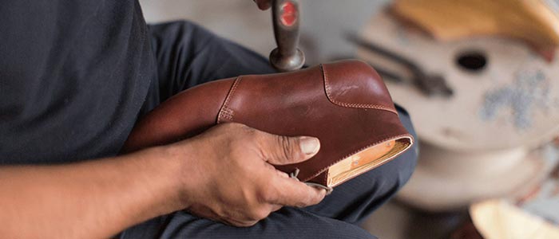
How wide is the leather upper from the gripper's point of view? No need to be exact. 97 mm
